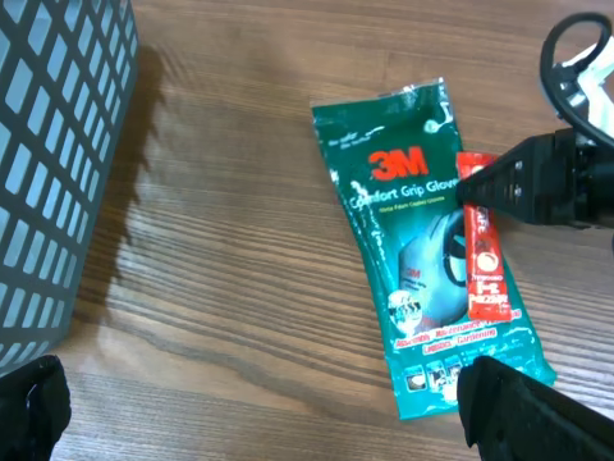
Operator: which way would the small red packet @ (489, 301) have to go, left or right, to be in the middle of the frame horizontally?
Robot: left
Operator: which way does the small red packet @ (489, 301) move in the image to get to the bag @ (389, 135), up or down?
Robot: up
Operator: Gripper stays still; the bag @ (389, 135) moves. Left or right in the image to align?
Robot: left
